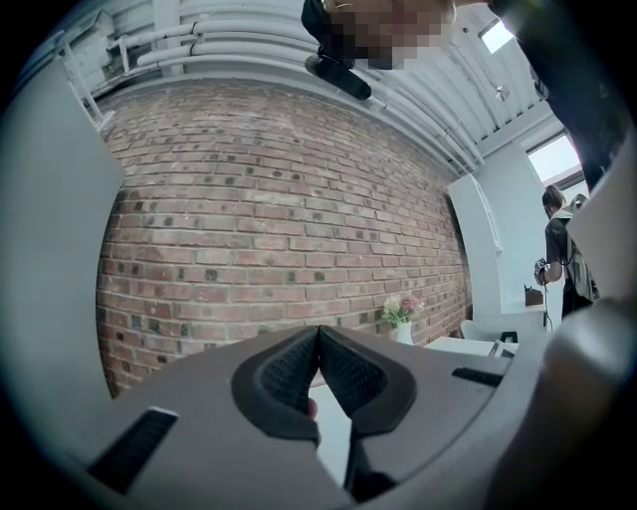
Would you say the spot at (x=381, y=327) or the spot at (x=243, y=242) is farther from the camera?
spot at (x=381, y=327)

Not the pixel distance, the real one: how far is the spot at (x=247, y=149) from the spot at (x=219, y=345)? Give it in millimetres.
791

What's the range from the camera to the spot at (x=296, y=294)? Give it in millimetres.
518

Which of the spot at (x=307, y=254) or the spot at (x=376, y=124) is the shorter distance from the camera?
spot at (x=307, y=254)

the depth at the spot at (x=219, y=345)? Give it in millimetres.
388

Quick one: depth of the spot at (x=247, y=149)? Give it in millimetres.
575

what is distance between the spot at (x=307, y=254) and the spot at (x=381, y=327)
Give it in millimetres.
473

